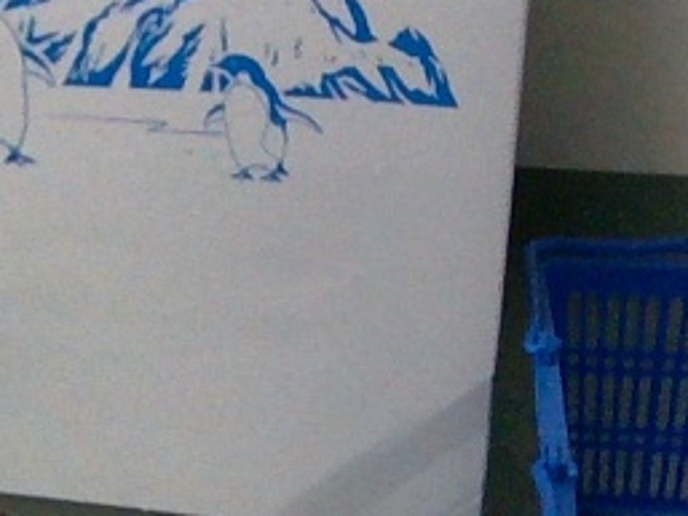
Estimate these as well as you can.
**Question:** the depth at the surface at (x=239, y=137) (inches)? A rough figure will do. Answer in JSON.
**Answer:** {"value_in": 27}

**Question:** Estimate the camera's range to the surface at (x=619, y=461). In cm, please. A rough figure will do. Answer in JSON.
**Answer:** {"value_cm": 90}

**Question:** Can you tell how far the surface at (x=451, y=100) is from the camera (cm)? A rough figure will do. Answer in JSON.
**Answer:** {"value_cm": 65}

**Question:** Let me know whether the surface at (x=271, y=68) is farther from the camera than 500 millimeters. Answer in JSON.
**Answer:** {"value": true}

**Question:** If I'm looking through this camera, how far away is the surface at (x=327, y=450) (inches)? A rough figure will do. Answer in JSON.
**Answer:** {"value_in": 31}

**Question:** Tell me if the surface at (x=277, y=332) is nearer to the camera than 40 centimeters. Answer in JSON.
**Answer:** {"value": false}

